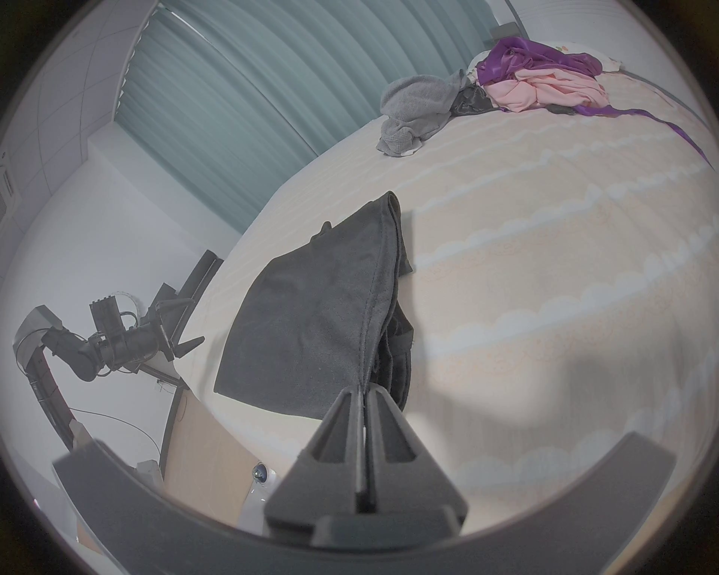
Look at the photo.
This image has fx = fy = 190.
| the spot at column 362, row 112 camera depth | 1.111m |
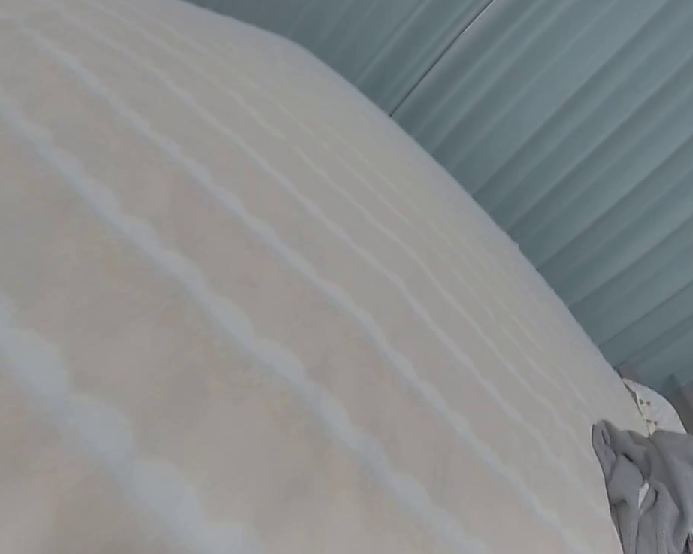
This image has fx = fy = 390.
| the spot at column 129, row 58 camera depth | 0.299m |
